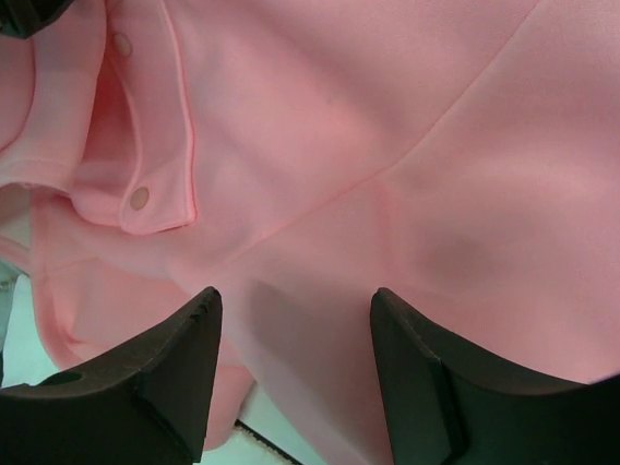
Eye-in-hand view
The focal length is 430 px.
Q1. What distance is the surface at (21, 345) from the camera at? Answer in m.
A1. 0.389 metres from the camera.

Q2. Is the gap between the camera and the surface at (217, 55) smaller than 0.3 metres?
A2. yep

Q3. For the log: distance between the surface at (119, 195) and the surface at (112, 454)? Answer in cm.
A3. Somewhere around 24.9 centimetres.

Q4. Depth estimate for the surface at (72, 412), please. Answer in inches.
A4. That's 2.0 inches.

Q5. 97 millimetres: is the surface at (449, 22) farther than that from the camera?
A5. yep

